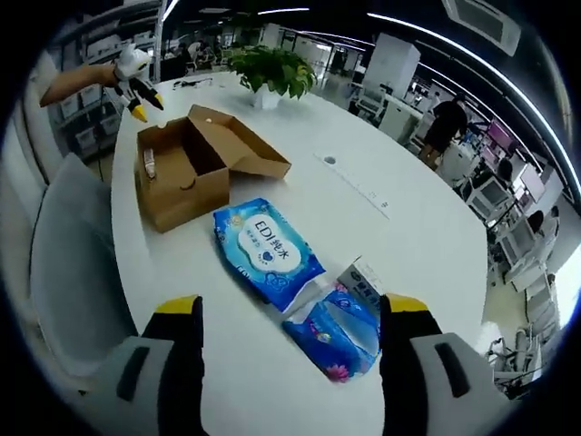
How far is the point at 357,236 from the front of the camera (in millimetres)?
382

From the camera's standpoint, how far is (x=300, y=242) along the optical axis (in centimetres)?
30.2

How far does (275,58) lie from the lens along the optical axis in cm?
54.8

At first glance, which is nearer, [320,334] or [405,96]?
[320,334]

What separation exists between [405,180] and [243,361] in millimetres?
706

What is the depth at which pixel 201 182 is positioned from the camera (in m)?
0.287

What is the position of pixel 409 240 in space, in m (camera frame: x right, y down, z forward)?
(0.295, 0.063, 0.407)

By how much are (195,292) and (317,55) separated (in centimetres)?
685.3

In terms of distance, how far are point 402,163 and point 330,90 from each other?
487.6 cm

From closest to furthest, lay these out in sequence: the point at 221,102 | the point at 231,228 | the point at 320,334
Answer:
the point at 320,334
the point at 231,228
the point at 221,102

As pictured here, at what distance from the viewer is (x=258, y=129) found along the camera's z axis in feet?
1.996

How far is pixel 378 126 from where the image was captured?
2724mm

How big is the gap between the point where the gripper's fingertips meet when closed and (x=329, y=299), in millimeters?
128

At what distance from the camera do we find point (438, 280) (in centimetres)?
34.1

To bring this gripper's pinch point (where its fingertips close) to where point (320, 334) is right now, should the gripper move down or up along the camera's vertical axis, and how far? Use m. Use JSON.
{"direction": "down", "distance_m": 0.092}

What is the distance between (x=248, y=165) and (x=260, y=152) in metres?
0.159

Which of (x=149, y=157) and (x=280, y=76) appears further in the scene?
(x=280, y=76)

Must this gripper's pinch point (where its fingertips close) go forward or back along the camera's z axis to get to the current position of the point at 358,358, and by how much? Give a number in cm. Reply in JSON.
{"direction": "forward", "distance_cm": 4.8}

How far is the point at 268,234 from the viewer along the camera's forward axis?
0.298m

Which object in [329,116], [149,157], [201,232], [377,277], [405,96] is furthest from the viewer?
[405,96]

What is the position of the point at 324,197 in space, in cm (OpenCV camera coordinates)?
(7.8, -4.0, 44.1)

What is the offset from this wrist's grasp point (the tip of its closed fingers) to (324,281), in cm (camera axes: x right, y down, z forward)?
(4.5, 5.6, 17.7)

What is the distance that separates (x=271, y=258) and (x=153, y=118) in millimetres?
800

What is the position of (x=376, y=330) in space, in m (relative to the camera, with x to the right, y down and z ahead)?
(0.114, 0.155, 0.204)

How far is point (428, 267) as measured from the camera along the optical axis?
1.184 ft

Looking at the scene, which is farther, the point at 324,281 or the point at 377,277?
the point at 324,281

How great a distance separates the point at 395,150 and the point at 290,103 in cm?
58.2
